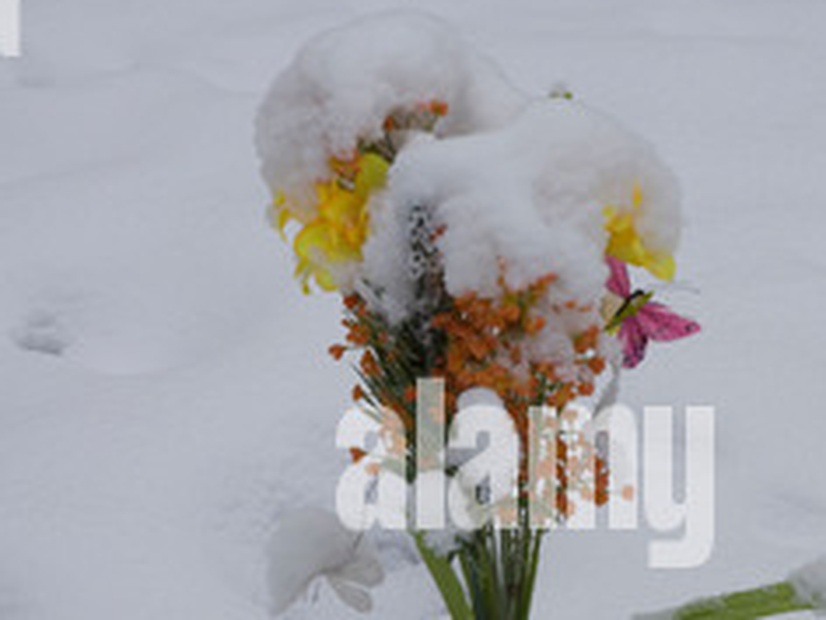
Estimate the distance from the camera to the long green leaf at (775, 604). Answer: Roughly 120.2 cm from the viewpoint.
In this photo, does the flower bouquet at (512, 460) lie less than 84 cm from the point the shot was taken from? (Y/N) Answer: N
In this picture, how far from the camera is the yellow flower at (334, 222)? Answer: About 110.0 cm from the camera.
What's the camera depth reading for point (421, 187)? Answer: 106.0 cm from the camera.
